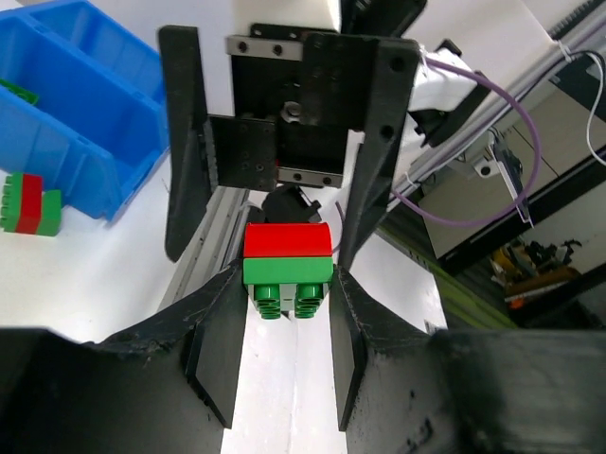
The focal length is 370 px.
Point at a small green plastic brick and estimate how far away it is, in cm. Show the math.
Pixel: (13, 183)
Opposite edges: (9, 231), (13, 174)
Apparent size = √((13 − 9)² + (231 − 174)²) = 57 px
Physical size ≈ 6.6 cm
Distance from the camera = focal length × physical size / apparent size = 370 × 6.6 / 57 = 42.8 cm
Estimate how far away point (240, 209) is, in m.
0.702
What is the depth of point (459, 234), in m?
3.406
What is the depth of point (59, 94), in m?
0.513
